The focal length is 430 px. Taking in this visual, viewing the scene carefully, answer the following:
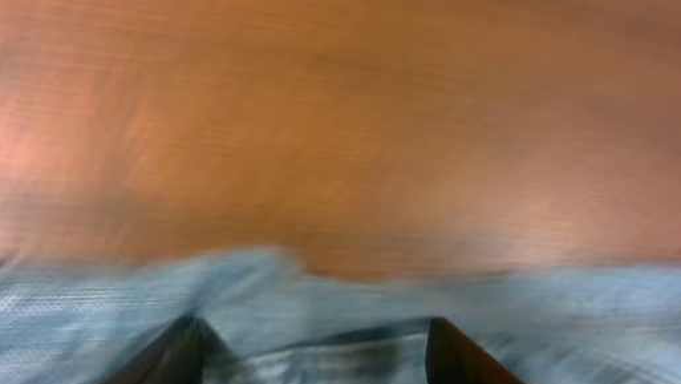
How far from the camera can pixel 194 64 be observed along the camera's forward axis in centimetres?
13.9

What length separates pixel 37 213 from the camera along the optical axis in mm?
116

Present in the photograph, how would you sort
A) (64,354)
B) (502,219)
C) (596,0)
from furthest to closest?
1. (596,0)
2. (502,219)
3. (64,354)

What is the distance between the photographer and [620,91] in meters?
0.203

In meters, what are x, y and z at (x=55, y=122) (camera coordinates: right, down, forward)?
(-0.084, -0.020, 0.122)

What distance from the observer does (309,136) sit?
14.8 centimetres

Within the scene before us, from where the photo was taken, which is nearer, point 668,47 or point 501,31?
point 501,31

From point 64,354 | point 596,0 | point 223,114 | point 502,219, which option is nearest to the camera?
point 64,354

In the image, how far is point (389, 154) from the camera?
157 millimetres

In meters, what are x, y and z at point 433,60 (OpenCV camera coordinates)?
(0.036, -0.052, 0.171)

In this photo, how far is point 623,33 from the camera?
0.212 m

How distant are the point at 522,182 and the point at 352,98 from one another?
0.076 metres

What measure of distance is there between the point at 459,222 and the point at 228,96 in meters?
0.094

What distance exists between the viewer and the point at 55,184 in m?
0.119

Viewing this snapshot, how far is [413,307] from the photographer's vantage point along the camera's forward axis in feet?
0.486

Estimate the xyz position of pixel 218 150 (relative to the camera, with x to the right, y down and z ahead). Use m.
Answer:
(-0.039, -0.013, 0.136)

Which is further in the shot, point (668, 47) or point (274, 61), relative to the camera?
point (668, 47)

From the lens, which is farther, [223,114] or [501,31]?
[501,31]

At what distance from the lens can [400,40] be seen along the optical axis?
168mm

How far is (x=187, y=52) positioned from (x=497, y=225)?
127 mm

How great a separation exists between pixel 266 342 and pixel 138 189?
6.0 centimetres

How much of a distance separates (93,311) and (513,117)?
0.165m

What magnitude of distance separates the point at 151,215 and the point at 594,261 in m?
0.168
